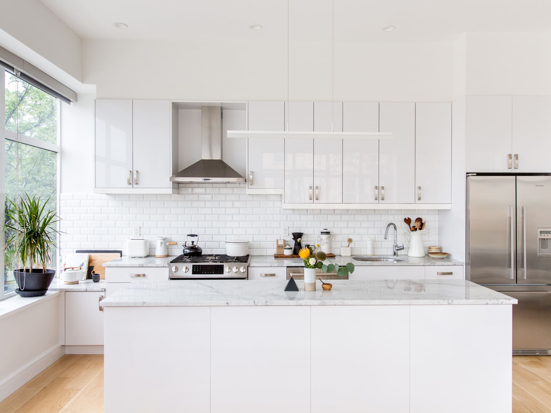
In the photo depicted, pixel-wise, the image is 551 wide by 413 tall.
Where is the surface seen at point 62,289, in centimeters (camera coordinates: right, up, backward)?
(-215, -84, -360)

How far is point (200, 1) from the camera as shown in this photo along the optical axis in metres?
3.13

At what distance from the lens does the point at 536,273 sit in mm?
3590

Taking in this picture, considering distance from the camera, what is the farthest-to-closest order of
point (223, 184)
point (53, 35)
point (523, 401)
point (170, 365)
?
point (223, 184)
point (53, 35)
point (523, 401)
point (170, 365)

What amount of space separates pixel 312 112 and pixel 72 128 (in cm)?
279

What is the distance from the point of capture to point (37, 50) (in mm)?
3120

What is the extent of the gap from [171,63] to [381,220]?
300 centimetres

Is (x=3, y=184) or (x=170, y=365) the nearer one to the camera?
(x=170, y=365)

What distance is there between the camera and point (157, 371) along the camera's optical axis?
2118 mm

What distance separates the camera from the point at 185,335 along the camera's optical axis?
2.13m

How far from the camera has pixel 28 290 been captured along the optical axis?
10.8 ft

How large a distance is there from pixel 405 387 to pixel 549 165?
297 centimetres

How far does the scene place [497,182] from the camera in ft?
11.8

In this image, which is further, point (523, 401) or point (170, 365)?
point (523, 401)

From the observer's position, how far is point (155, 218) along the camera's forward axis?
13.8ft

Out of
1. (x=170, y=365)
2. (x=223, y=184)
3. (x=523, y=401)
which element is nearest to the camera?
(x=170, y=365)

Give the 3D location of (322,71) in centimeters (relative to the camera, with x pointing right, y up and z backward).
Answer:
(52, 149, -393)

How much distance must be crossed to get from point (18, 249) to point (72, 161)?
4.51ft

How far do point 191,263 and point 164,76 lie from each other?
2044mm

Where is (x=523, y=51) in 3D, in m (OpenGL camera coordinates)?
(2.59, 1.62, -3.72)

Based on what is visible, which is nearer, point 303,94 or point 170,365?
point 170,365

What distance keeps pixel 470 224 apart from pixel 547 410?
65.0 inches

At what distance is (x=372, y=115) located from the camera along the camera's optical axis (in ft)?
12.8
